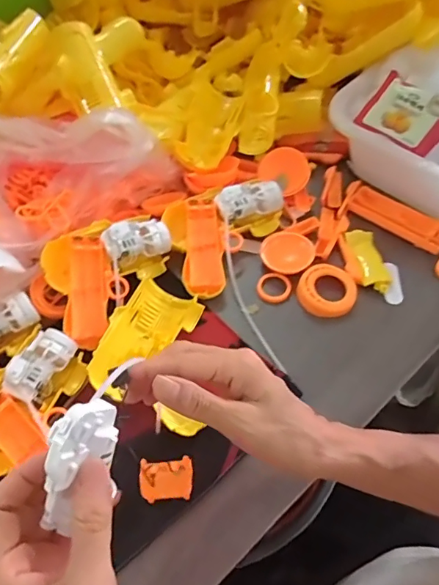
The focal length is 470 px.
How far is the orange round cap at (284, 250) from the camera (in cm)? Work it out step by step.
Endpoints: (259, 253), (315, 253)
True size ≈ 6.0 cm
Size in the image = 315 - 259 = 56 px
Depth = focal length × true size / size in the image = 470 × 6.0 / 56 = 50.4 cm
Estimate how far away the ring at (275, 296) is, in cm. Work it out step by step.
Endpoints: (256, 287), (292, 287)
True size ≈ 3.8 cm
Size in the image = 292 - 256 = 36 px
Depth = focal length × true size / size in the image = 470 × 3.8 / 36 = 49.6 cm
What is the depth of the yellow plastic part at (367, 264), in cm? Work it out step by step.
Endpoints: (354, 229), (382, 293)
True size ≈ 7.4 cm
Size in the image = √((382 - 354)² + (293 - 229)²) = 70 px
Depth = focal length × true size / size in the image = 470 × 7.4 / 70 = 49.7 cm
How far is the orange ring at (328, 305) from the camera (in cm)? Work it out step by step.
Endpoints: (296, 290), (357, 290)
True size ≈ 6.3 cm
Size in the image = 357 - 296 = 61 px
Depth = focal length × true size / size in the image = 470 × 6.3 / 61 = 48.5 cm
